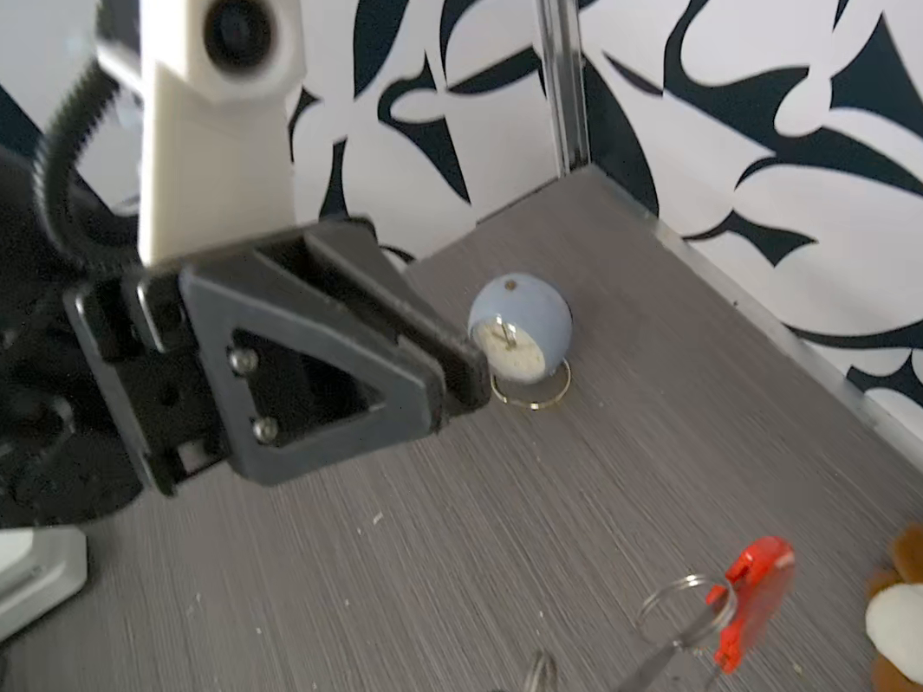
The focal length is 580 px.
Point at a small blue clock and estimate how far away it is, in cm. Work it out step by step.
Pixel: (518, 340)
Edge pixels: (491, 279), (554, 375)
Apparent size = √((554 - 491)² + (375 - 279)²) = 115 px
Real size ≈ 9.1 cm
Distance from the camera = focal length · real size / apparent size = 580 · 9.1 / 115 = 45.9 cm
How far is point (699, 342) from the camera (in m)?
0.538
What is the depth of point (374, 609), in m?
0.456
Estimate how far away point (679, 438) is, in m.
0.489
